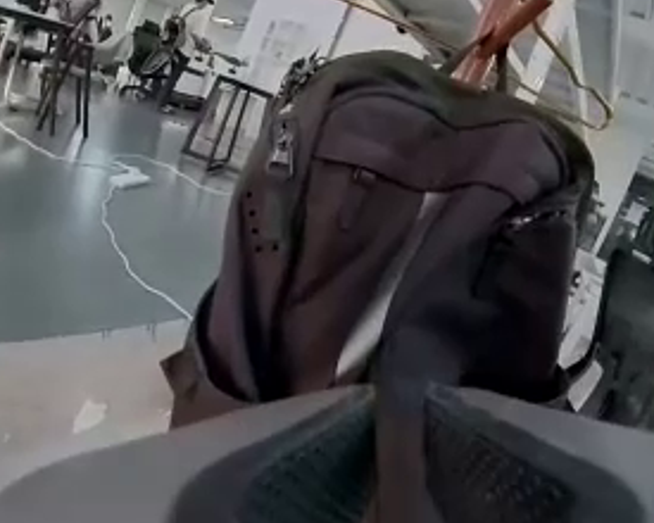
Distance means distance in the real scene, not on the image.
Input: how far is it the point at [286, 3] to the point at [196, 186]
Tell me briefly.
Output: About 4.25 m.
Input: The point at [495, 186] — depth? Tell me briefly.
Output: It's about 0.24 m away.
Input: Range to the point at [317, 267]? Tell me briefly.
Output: 0.24 m, roughly.
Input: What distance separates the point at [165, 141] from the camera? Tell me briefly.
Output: The camera is 3.08 m from the point at [165, 141].
